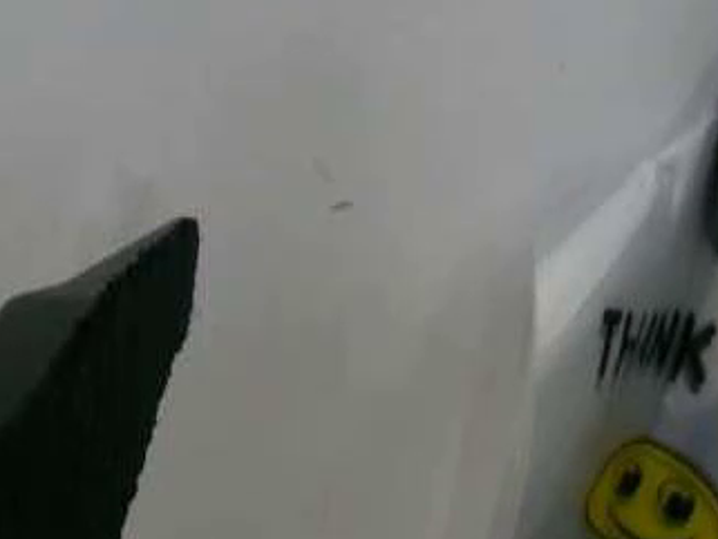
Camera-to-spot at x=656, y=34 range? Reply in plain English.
The camera is separated from the spot at x=656, y=34 by 45.1 centimetres.

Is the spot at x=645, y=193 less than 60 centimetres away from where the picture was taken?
Yes.

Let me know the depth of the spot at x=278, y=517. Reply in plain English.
The distance between the lens and the spot at x=278, y=517 is 48.8 centimetres.

